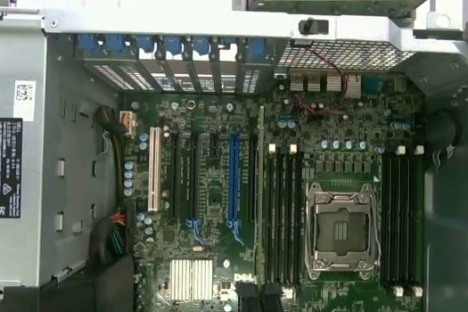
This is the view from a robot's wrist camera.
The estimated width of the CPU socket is eight centimetres.
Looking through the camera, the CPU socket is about thirty-seven centimetres away.
